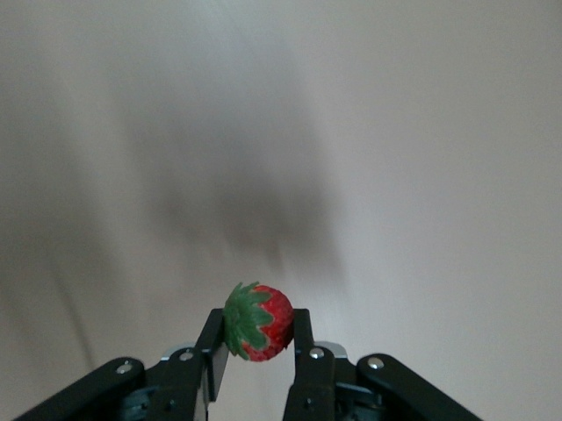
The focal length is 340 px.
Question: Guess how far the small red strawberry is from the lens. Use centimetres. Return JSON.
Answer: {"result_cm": 13.6}

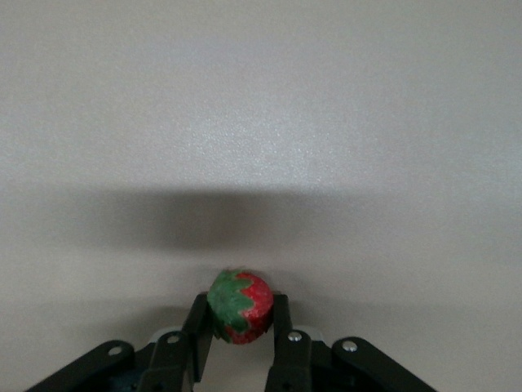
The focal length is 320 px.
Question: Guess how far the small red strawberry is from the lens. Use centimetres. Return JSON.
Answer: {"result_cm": 13.7}

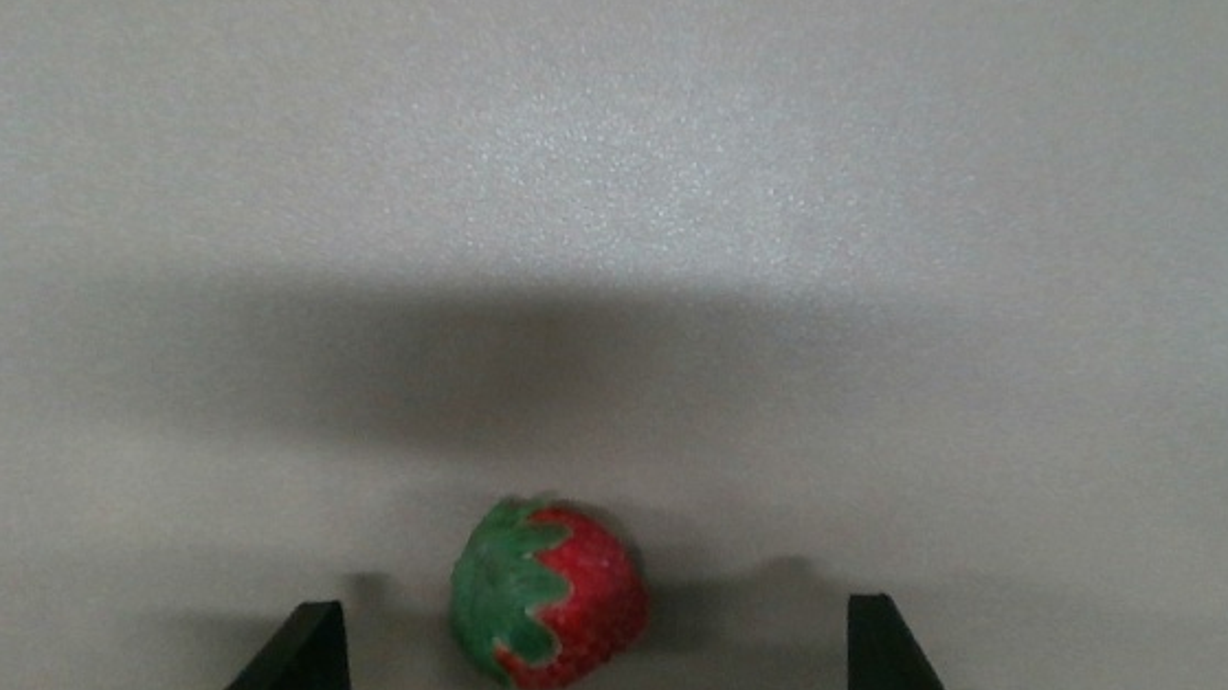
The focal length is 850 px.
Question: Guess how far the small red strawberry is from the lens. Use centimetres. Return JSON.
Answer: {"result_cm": 13.9}

